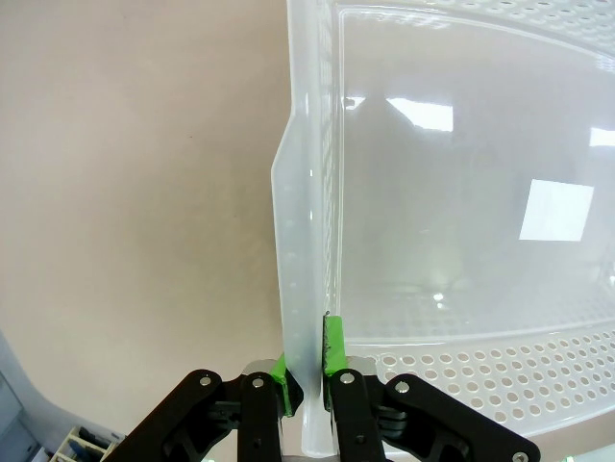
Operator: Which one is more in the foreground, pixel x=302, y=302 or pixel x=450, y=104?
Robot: pixel x=302, y=302
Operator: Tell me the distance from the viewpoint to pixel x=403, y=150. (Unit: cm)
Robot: 16.9
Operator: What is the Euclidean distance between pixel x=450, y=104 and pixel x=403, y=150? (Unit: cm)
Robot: 3.5
